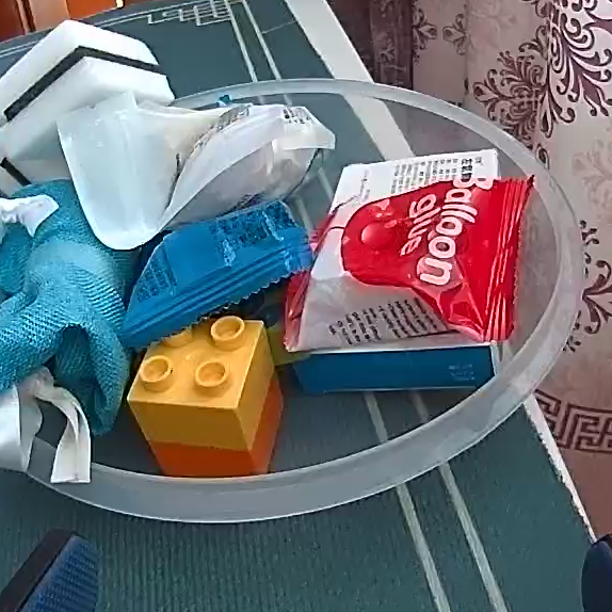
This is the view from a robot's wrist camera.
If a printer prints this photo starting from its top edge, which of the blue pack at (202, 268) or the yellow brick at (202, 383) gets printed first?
The blue pack.
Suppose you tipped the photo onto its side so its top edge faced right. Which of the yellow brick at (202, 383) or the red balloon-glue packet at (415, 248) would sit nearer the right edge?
The red balloon-glue packet.
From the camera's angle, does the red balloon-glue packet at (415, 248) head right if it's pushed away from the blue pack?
Yes.
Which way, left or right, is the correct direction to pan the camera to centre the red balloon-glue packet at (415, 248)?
Right.
